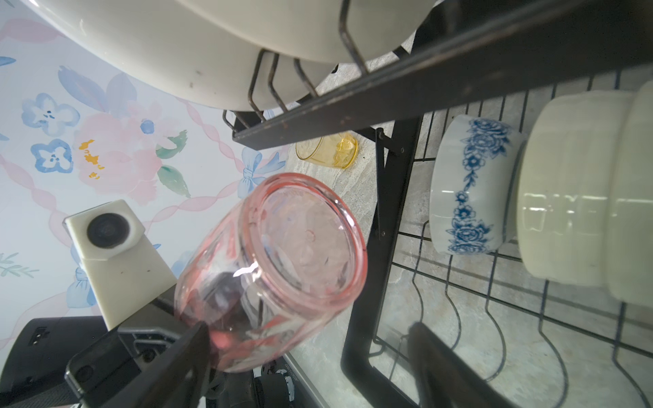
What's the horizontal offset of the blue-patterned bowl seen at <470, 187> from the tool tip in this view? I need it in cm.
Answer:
11.2 centimeters right
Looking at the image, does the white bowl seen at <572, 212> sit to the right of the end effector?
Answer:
Yes
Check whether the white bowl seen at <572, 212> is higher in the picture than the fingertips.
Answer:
Yes
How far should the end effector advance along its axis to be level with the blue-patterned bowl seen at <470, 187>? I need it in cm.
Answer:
8.0 centimeters
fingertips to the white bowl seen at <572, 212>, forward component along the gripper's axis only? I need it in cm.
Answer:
3.8 centimeters
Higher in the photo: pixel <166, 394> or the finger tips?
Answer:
The finger tips
